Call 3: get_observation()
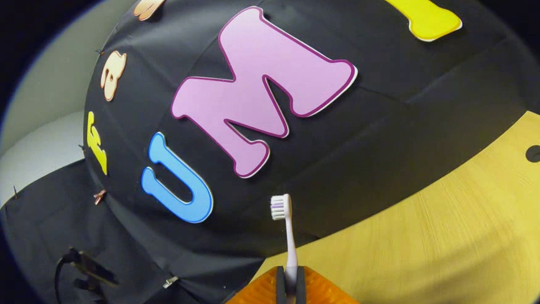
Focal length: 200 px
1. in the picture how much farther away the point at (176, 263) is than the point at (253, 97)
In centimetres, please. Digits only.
40.4
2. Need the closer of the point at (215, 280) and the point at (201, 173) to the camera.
point at (201, 173)
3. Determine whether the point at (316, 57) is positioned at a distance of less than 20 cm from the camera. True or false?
false
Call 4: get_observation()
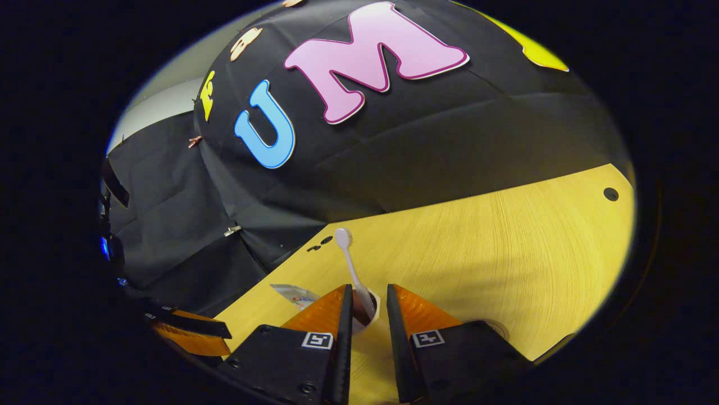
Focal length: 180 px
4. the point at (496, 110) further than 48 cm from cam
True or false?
false
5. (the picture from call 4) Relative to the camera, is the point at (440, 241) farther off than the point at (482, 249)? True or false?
true
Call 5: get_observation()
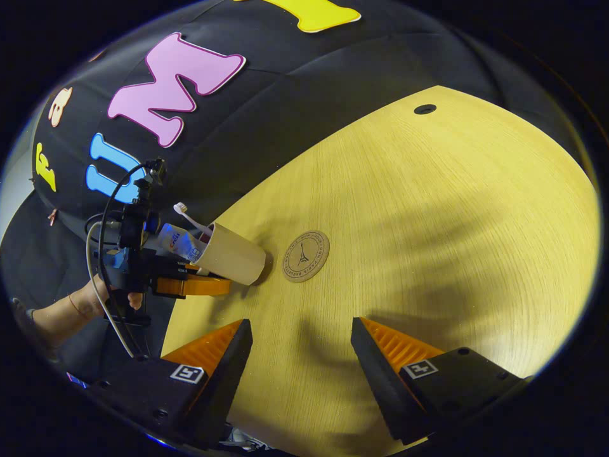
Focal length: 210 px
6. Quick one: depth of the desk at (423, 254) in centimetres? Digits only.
17.1
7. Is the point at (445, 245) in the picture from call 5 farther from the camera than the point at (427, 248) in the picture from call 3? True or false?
false
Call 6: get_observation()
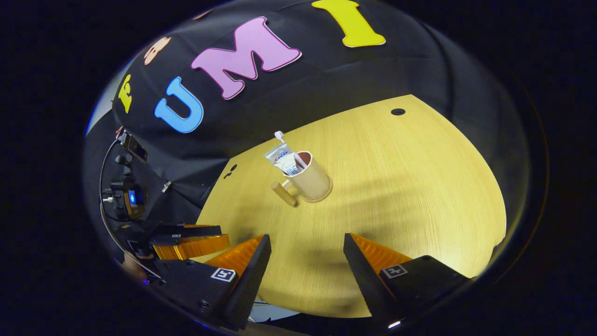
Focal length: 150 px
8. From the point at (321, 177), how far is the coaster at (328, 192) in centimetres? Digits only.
4.6
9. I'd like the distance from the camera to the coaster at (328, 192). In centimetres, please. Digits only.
33.4
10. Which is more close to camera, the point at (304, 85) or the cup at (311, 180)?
cup at (311, 180)
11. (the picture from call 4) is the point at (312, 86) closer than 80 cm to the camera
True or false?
true
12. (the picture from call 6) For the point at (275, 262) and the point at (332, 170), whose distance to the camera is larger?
point at (332, 170)
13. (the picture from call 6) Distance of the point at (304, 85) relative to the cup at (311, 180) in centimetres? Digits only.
41.8
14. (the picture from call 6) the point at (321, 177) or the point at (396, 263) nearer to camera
point at (396, 263)
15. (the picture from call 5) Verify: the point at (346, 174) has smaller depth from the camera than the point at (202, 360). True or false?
false
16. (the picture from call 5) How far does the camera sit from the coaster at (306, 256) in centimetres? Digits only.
28.7
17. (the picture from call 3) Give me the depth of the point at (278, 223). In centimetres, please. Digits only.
52.4
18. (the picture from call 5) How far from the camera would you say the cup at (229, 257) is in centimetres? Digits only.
26.5
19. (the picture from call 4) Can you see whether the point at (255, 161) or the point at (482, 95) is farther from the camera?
point at (255, 161)
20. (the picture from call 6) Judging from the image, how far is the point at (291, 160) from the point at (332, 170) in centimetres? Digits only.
13.6
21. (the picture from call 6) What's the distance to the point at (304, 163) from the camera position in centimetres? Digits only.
31.0
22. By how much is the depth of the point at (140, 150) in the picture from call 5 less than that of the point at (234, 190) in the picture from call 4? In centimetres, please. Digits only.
39.9
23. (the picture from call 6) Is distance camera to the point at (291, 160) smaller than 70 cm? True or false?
true
